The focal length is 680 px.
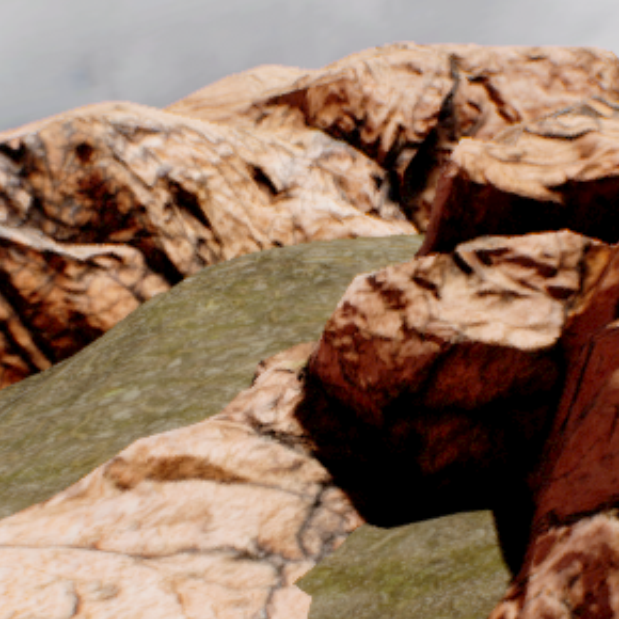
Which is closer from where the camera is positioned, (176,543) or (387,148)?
(176,543)

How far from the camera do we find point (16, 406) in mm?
30070

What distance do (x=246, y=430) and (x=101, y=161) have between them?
102 feet

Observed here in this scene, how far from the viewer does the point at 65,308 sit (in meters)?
38.2

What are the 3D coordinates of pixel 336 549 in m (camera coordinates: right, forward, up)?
(0.49, 12.08, -4.47)

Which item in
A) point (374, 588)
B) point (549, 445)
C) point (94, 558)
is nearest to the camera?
point (374, 588)

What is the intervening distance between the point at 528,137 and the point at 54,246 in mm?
29102

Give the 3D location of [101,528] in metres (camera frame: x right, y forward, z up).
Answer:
(-4.18, 12.94, -4.38)

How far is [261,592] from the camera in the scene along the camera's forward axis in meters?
11.0

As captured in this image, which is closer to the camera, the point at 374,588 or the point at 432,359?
the point at 374,588

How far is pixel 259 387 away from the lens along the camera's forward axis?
17.0 m

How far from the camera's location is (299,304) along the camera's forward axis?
30276mm

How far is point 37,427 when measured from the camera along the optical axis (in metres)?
24.2

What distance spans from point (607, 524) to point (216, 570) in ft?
23.6

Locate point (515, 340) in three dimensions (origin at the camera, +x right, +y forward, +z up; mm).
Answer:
(3569, 12158, -625)

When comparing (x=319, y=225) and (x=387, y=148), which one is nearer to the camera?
(x=319, y=225)

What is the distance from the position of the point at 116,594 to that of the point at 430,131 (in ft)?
174

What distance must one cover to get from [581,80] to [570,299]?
56244 mm

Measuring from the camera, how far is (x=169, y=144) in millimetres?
45478

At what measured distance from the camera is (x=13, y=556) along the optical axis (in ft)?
39.0

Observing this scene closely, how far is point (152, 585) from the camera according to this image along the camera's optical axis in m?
11.1

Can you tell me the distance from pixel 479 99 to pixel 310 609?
188 feet

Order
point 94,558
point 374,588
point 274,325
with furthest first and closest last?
point 274,325
point 94,558
point 374,588
